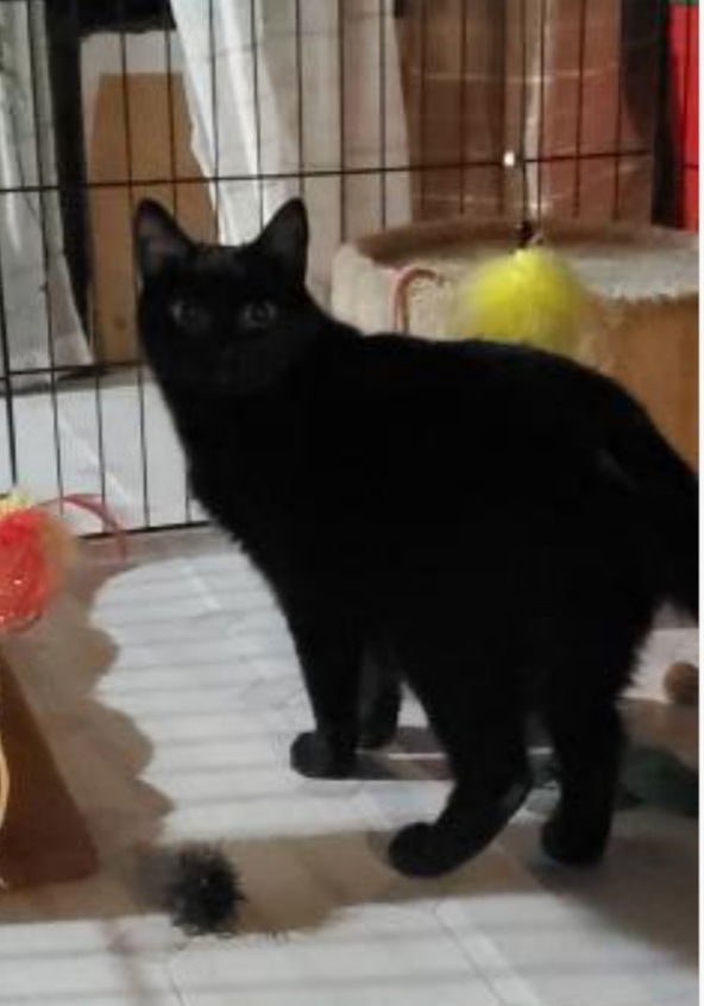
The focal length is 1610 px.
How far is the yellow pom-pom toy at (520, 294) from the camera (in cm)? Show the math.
Edge pixels: (457, 300), (585, 300)
Actual span ≈ 11.3 cm
Span in pixels = 585 - 457 = 128 px
Depth = focal length × actual span / span in pixels = 1610 × 11.3 / 128 = 142.1 cm
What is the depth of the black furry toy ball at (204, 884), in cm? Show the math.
Edge pixels: (204, 845), (204, 934)
Actual span ≈ 6.5 cm
Span in pixels = 934 - 845 = 89 px
Depth = focal length × actual span / span in pixels = 1610 × 6.5 / 89 = 117.6 cm
